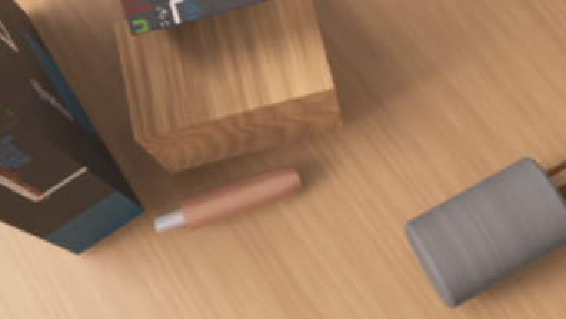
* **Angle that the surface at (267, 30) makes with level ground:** 0 degrees
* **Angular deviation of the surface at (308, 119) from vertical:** 0 degrees
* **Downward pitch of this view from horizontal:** 74 degrees
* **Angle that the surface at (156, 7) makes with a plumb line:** 56 degrees
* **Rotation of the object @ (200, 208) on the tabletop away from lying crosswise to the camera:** 18 degrees
